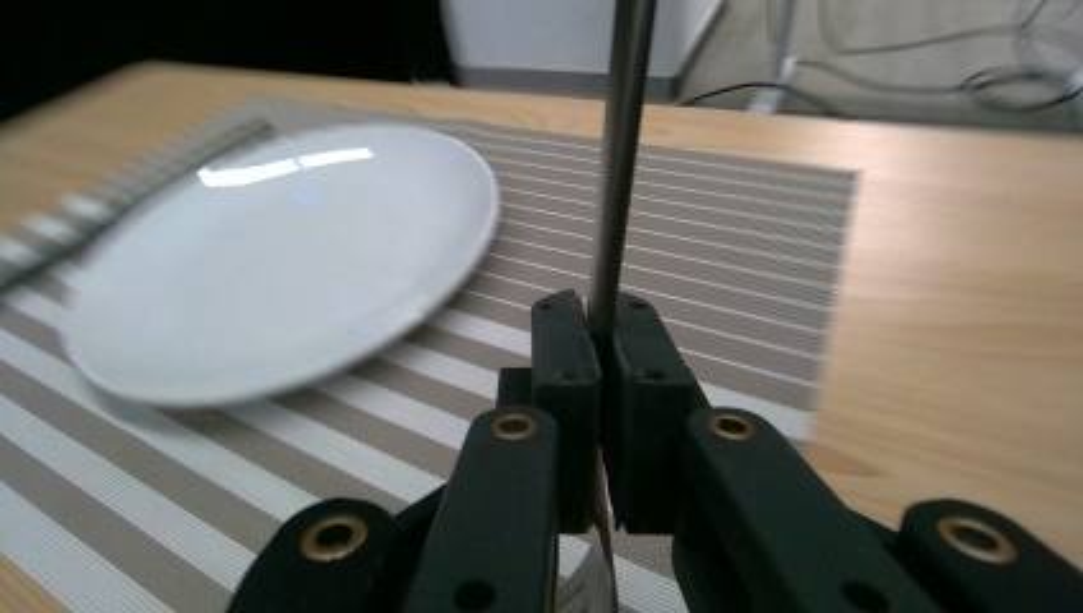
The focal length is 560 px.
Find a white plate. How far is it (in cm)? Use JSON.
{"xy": [282, 256], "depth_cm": 27.6}
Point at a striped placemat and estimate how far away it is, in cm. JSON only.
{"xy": [716, 243], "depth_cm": 24.7}
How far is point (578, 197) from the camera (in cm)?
28.6
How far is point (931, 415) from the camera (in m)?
0.18
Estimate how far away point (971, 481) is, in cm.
16.0
